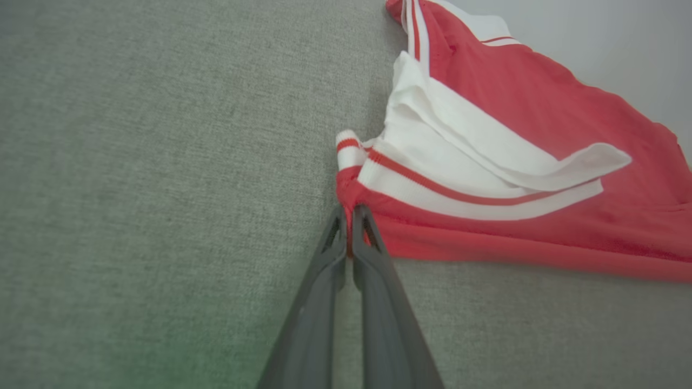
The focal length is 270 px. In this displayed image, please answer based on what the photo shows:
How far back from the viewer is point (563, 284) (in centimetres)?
14.1

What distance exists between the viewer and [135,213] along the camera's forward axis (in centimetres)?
8.9

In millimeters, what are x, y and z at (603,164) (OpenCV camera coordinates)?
(146, -23, 141)

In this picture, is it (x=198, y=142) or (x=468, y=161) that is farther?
(x=468, y=161)

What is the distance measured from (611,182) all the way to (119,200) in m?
0.30

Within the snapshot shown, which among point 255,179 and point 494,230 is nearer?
point 255,179

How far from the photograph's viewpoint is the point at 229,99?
120mm

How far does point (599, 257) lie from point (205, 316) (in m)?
0.21

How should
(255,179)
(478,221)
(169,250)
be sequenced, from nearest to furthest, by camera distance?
(169,250), (255,179), (478,221)

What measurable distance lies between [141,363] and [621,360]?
22.3cm

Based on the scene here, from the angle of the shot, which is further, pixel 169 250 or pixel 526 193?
pixel 526 193

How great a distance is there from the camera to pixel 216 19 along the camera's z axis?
0.14 meters

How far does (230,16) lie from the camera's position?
0.484ft

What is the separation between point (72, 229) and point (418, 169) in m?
0.13

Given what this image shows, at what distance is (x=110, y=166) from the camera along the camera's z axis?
9.2 cm

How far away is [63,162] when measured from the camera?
0.09m

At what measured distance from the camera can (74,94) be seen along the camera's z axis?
98 millimetres

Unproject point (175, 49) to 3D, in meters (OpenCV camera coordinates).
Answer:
(-0.083, -0.076, 0.123)

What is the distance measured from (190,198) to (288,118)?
58mm

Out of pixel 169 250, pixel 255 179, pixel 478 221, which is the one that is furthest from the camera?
pixel 478 221

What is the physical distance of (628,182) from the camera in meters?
0.20

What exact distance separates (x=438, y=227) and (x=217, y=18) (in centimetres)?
16.6

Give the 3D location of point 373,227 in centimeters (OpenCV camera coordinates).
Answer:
(1.0, 0.8, 9.3)
